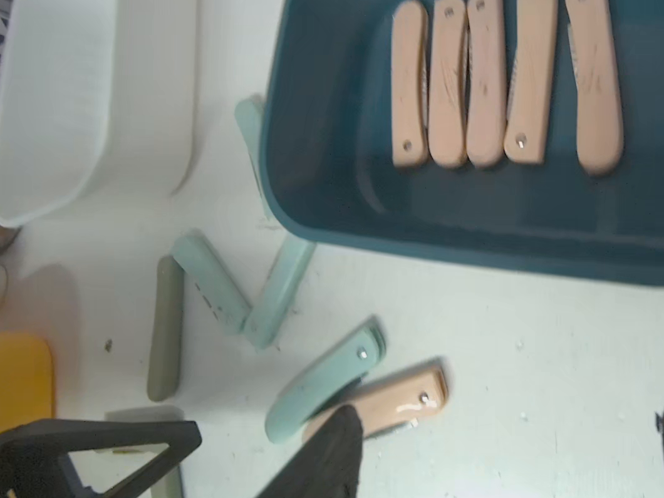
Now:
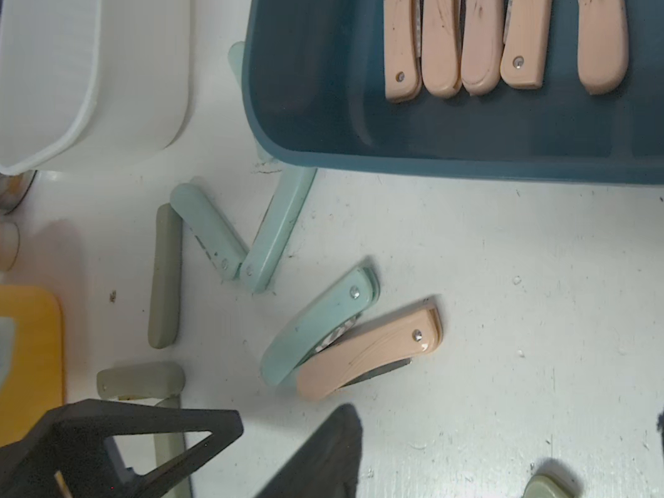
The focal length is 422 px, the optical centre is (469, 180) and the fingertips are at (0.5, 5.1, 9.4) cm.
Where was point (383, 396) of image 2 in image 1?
[389, 455]
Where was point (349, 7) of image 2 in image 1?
[358, 75]
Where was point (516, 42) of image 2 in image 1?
[519, 121]
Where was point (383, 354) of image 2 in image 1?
[389, 414]
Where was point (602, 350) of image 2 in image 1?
[601, 416]
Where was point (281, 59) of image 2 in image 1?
[294, 131]
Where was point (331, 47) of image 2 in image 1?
[341, 115]
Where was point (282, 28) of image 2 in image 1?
[296, 101]
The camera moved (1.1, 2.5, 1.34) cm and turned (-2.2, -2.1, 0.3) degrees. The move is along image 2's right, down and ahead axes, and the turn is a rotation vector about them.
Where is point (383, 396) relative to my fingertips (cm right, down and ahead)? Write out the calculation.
Match in image 1: (389, 455)
Lens distortion: small, but non-square pixels can throw off triangulation
Depth by eye ≈ 22.1 cm
Right of the camera ≈ -4.5 cm
Down from the camera ≈ 10.6 cm
From the fingertips = (right, down, depth) − fingertips = (-4.5, 10.6, 22.1) − (0.5, 5.1, 9.4) = (-5.0, 5.5, 12.7) cm
Between the fingers? no
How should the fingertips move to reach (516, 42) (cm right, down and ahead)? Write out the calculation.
Match in image 1: (519, 121)
Lens distortion: small, but non-square pixels can throw off triangulation
Depth by eye ≈ 20.5 cm
Right of the camera ≈ 2.3 cm
Down from the camera ≈ -6.3 cm
From the fingertips = (right, down, depth) − fingertips = (2.3, -6.3, 20.5) − (0.5, 5.1, 9.4) = (1.8, -11.4, 11.1) cm
Between the fingers? no
